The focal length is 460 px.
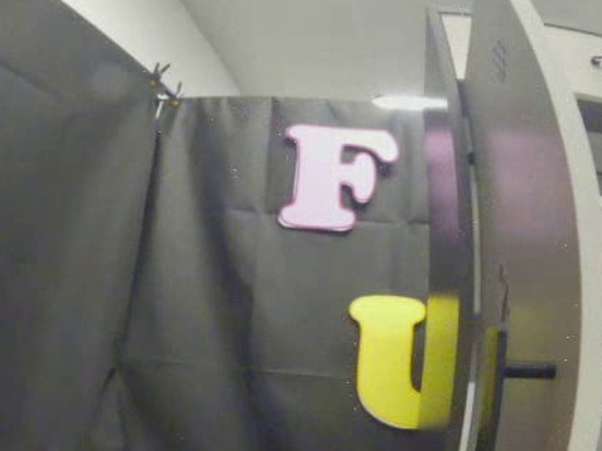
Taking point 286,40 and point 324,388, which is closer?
point 324,388

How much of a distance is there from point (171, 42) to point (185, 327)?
4.834 feet

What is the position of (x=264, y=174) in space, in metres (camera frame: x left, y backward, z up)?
(0.087, -1.114, 0.147)

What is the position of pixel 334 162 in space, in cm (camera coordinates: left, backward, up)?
(-8.7, -112.3, 18.1)

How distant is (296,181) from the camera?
1.10 m

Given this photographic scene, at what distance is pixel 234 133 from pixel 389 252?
1.744 feet

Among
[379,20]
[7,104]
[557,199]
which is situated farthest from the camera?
[379,20]

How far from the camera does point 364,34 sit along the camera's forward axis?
2.16 meters

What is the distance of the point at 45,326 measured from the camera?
71.5 centimetres

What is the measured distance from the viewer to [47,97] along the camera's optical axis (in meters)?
0.81

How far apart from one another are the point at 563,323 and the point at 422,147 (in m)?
0.98

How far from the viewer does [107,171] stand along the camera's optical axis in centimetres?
96.5

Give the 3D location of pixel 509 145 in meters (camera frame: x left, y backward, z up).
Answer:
(-0.172, -0.342, 0.082)

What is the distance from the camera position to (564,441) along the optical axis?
0.17 metres

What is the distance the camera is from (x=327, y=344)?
929mm

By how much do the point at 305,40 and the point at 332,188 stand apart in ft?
5.09

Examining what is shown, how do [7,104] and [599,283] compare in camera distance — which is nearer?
[599,283]

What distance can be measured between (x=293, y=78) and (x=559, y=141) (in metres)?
2.55

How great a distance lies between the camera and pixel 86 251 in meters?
0.86

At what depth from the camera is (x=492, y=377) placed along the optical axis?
0.22m

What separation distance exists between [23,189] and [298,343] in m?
0.67

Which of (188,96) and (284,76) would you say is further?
(284,76)

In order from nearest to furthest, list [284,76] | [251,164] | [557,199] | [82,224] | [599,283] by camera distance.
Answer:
[599,283] → [557,199] → [82,224] → [251,164] → [284,76]
